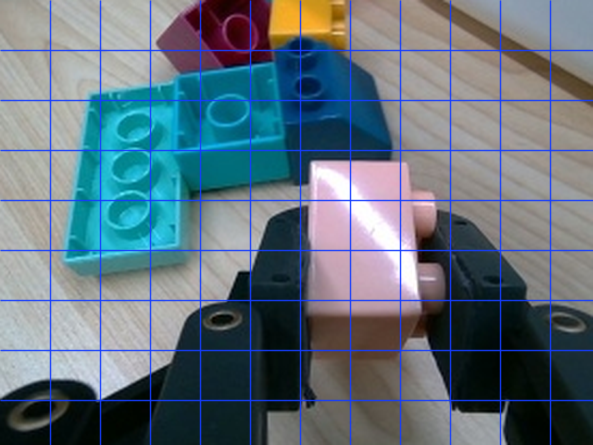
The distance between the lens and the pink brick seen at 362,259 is 8.5cm.
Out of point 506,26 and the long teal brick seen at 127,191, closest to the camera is the long teal brick seen at 127,191.
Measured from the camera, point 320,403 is 11.5cm away.
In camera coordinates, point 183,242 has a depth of 13.2cm.
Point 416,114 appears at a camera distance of 16.1cm.
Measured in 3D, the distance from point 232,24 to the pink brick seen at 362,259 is 11.2cm.
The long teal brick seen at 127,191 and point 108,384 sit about 5.4cm from each other.
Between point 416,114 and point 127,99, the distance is 9.9cm.
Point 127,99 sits 16.2cm from the camera.
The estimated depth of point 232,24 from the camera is 16.2cm.
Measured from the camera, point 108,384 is 12.3cm away.
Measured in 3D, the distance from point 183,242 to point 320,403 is 5.7cm.
